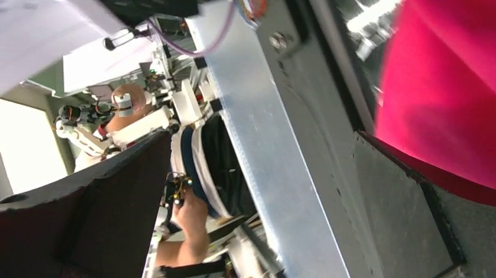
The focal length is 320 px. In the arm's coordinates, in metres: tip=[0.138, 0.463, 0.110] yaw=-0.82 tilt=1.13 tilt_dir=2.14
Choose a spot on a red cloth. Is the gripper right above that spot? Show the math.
Red cloth: at (449, 113)
Where the gripper would land: (413, 80)
Gap right in the picture: about 0.040 m
Gap up in the picture: about 0.021 m (as if seen from straight overhead; perspective puts the point's pixel below the landing spot)
Picture right, in the arm's axes = (cos(yaw), sin(yaw)) = (cos(-0.82), sin(-0.82)) = (0.682, -0.731)
Picture up, in the arm's axes = (-sin(yaw), cos(yaw)) = (0.731, 0.682)
Move = gap right * picture right + gap up * picture up = 0.040 * (0.682, -0.731) + 0.021 * (0.731, 0.682) = (0.043, -0.015) m
Target = tip + move = (0.138, 0.463) + (0.043, -0.015) = (0.181, 0.448) m
Distance to move = sqrt(0.043^2 + (-0.015)^2) = 0.046 m
Lined up (within 0.02 m)? 0.046 >= 0.02, so no
